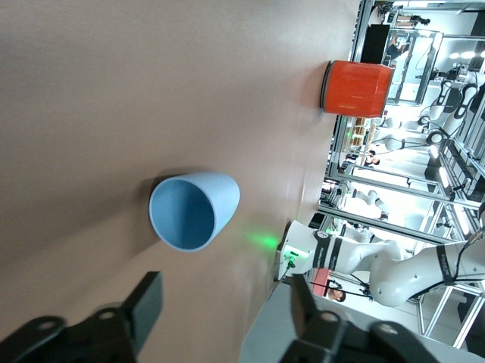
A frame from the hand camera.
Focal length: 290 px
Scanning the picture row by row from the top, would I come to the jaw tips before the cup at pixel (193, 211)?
no
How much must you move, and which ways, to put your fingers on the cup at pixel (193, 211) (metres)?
0.054 left, then 0.011 up, then 0.205 forward
